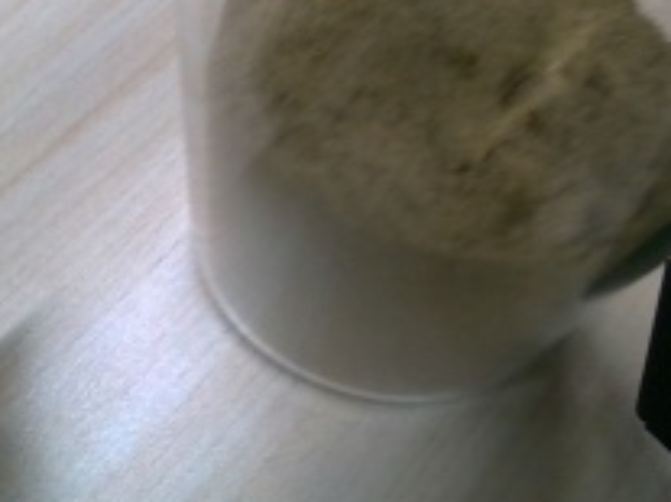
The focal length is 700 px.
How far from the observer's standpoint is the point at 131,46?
14.5 cm

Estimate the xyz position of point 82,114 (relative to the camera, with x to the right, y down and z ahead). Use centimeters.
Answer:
(-5.1, -2.7, 13.5)

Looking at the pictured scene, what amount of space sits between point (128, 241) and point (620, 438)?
0.09 metres

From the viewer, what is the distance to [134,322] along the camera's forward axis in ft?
0.39

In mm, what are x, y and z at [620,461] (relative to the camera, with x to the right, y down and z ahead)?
(44, 33, 118)

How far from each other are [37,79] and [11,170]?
0.89 inches

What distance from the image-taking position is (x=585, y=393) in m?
0.12

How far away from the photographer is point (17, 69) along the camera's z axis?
5.43 inches

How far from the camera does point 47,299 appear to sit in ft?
0.38

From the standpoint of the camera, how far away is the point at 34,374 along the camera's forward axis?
11.1 cm

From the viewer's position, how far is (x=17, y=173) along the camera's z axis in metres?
0.13

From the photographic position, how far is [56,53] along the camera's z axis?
0.14 metres

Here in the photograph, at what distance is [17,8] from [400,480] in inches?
4.88

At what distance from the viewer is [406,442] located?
11.6cm

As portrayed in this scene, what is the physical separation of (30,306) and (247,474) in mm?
47

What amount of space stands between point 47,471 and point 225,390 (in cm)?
3.1

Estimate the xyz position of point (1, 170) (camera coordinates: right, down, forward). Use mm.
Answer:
(-64, -16, 127)
